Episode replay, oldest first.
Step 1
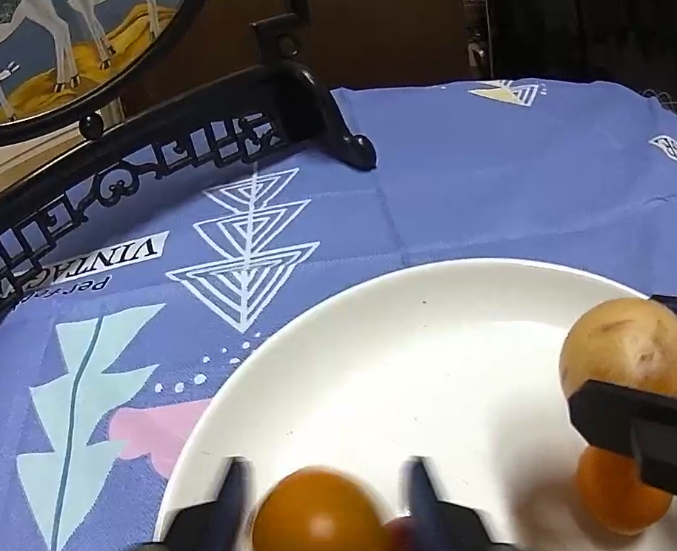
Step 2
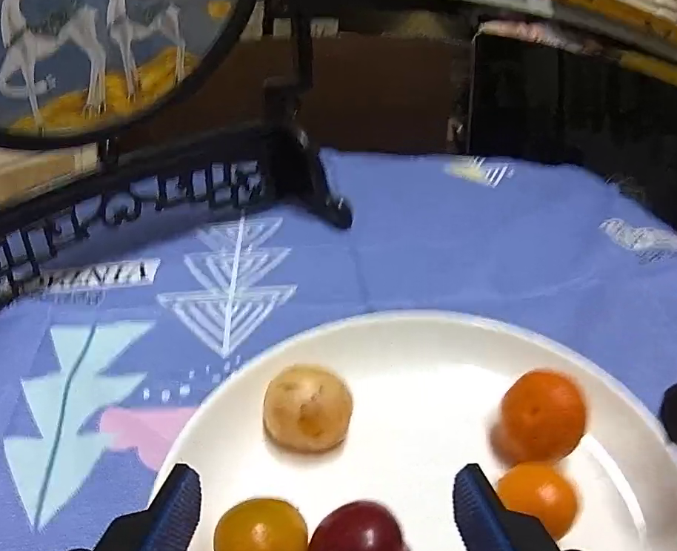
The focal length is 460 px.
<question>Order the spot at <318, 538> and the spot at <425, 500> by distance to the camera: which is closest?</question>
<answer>the spot at <318, 538></answer>
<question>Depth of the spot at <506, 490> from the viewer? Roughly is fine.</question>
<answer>about 17cm</answer>
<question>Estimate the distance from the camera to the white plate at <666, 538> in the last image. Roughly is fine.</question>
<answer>about 15cm</answer>
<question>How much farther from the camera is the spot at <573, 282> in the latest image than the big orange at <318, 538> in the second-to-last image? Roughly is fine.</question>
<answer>27cm</answer>
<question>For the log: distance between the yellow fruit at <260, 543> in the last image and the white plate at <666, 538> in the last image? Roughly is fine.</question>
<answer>about 19cm</answer>
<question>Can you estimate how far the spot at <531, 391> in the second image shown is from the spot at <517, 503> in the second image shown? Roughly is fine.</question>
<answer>about 6cm</answer>
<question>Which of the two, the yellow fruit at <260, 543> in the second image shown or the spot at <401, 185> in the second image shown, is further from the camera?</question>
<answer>the spot at <401, 185> in the second image shown</answer>
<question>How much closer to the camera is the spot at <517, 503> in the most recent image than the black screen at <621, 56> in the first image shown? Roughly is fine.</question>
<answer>72cm</answer>
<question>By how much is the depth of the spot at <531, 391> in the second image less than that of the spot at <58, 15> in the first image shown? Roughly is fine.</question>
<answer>4cm</answer>
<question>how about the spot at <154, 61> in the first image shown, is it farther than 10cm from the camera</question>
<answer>yes</answer>
